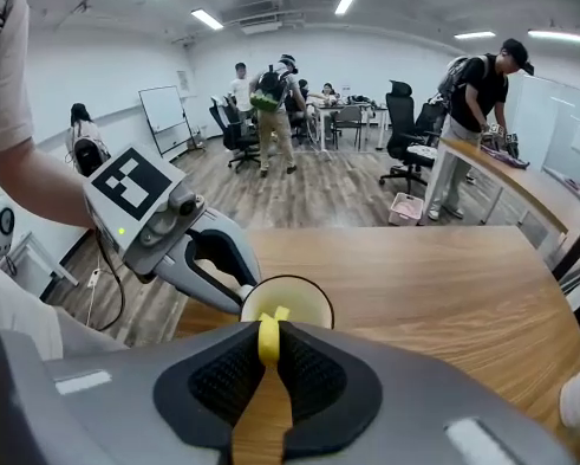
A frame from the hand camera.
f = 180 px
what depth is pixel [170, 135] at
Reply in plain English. Approximately 3.30 metres.
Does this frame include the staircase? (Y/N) N
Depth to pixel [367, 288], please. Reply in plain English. Its depth is about 0.25 metres.
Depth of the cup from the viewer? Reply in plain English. 0.16 metres.
